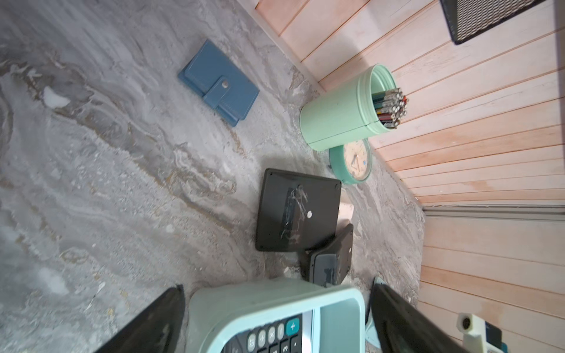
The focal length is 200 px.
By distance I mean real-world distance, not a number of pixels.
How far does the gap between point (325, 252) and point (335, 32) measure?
1.305 feet

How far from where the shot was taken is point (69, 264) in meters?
0.207

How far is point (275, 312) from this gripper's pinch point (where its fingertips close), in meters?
0.107

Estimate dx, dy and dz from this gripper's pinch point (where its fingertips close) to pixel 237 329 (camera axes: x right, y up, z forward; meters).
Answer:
(-0.033, -0.062, 0.065)

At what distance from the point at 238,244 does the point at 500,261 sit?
2.726ft

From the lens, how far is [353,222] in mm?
500

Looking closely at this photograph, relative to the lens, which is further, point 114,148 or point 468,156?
point 468,156

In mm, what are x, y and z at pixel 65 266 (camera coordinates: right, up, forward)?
(-221, -83, 206)

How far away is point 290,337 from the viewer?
0.834ft

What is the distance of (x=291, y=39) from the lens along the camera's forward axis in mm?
425

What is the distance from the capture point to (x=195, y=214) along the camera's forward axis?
283 millimetres

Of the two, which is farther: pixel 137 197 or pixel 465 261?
pixel 465 261

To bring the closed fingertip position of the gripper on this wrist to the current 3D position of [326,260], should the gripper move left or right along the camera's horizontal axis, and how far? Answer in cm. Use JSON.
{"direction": "right", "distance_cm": 8.8}

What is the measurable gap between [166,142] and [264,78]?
0.209 metres

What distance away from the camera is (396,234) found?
625 mm

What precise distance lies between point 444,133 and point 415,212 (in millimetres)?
325

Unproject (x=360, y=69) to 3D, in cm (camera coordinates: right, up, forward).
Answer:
(18.2, 22.8, 43.3)

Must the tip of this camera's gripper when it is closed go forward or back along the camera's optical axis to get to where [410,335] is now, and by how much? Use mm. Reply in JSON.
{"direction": "back", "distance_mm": 30}

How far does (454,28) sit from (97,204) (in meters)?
0.438

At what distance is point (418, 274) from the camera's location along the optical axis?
0.697 m

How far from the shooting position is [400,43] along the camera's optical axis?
1.218 ft

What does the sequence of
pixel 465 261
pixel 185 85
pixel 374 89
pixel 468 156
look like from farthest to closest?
pixel 465 261 > pixel 468 156 > pixel 374 89 > pixel 185 85

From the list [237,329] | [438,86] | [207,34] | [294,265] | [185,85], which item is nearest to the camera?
[237,329]

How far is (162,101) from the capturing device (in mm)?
270

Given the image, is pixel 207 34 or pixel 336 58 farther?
pixel 336 58

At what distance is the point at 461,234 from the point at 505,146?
1.216ft

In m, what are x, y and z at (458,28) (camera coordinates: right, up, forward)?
(0.201, 0.158, 0.219)
